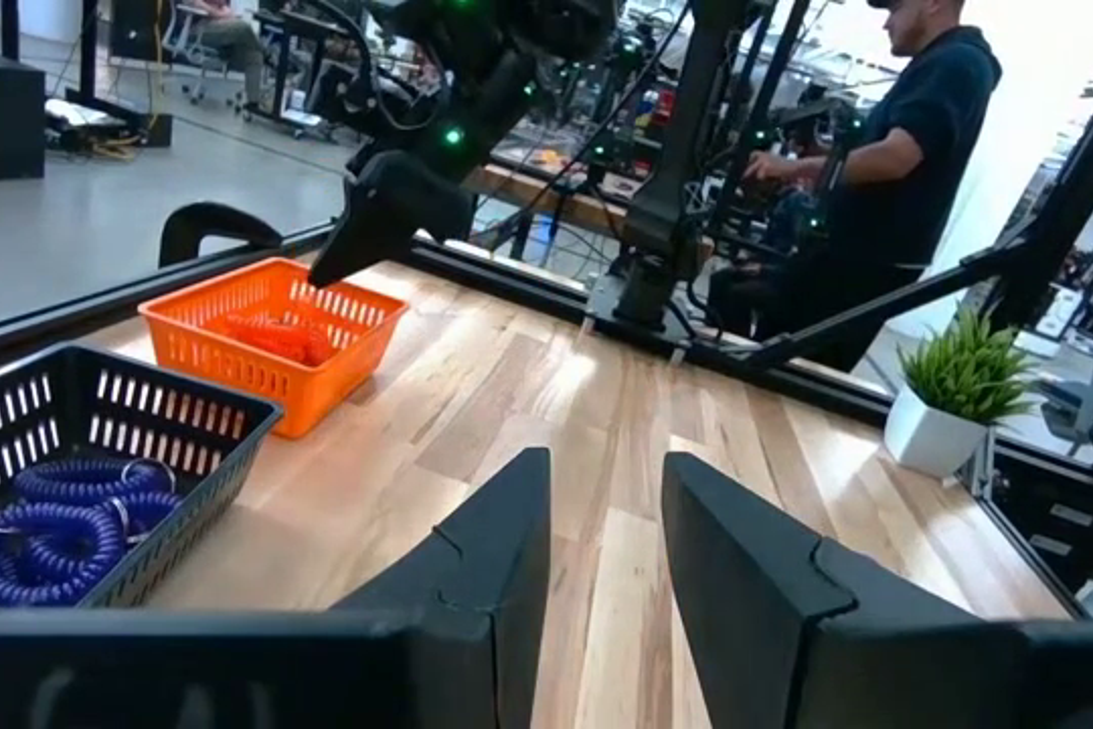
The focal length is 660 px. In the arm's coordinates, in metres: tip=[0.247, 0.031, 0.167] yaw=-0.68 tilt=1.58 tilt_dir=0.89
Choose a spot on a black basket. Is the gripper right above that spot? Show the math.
Black basket: at (29, 438)
Spot straight below the gripper: below the picture
Error right in the picture ≈ -0.229 m
Error up in the picture ≈ 0.181 m
Picture right, in the arm's axes = (cos(yaw), sin(yaw)) = (cos(-0.68), sin(-0.68)) = (0.778, -0.629)
Picture up, in the arm's axes = (-sin(yaw), cos(yaw)) = (0.629, 0.778)
Move = error right × picture right + error up × picture up = -0.229 × (0.778, -0.629) + 0.181 × (0.629, 0.778) = (-0.064, 0.285) m
New position = tip + move = (0.247, 0.031) + (-0.064, 0.285) = (0.183, 0.316) m
Length of the move = √((-0.064)² + 0.285²) = 0.292 m
Lined up (within 0.02 m)? 0.292 ≥ 0.02, so no
